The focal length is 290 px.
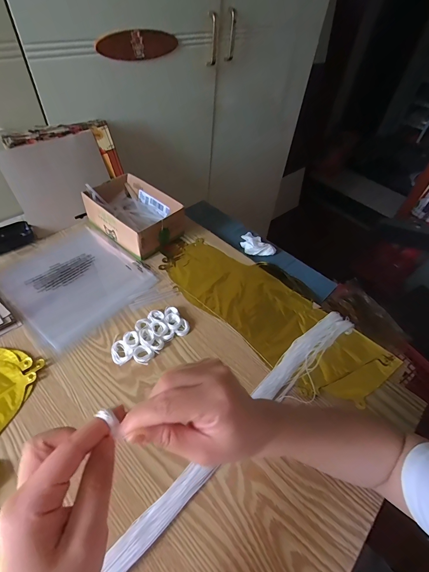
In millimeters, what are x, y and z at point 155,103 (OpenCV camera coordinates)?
(-166, -511, 805)

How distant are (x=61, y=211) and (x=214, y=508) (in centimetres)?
60.8

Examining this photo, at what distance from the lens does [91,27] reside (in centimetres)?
78.3

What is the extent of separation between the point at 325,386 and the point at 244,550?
0.23m

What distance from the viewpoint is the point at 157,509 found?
31.5 centimetres

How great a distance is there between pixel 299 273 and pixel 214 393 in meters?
0.49

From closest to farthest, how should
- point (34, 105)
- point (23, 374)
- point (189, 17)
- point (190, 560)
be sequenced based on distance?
point (190, 560) < point (23, 374) < point (34, 105) < point (189, 17)

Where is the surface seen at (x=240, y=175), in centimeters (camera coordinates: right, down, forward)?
(12.8, -53.7, 140.4)

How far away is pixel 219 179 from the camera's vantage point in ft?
4.74

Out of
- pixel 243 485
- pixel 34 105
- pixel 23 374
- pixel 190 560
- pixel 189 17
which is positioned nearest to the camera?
pixel 190 560

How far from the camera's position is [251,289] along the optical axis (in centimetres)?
53.0

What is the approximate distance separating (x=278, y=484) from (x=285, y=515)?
0.094 ft

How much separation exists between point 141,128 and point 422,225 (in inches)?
69.94

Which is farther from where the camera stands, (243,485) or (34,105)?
(34,105)

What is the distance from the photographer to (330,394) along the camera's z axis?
0.43 m

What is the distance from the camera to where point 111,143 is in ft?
2.15

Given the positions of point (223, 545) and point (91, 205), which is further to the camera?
point (91, 205)

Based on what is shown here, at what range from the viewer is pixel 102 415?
194mm

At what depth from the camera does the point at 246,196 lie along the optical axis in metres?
1.47

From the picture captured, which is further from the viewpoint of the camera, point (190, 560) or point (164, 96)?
point (164, 96)

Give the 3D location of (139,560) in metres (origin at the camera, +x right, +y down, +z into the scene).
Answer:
(-0.076, 0.278, 0.292)

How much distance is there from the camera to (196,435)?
0.20 meters

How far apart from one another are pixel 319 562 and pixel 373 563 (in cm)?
19.9
